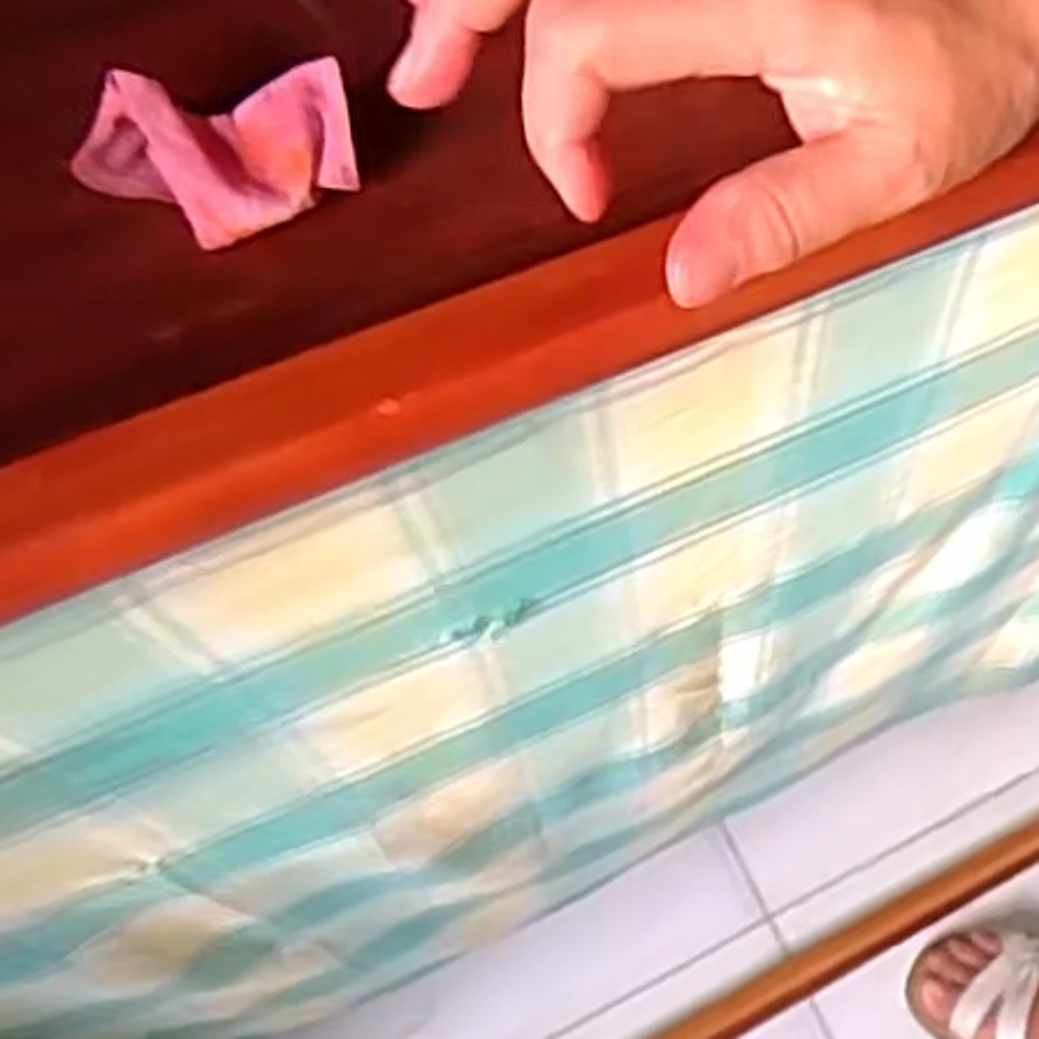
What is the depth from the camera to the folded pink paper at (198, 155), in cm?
41.0
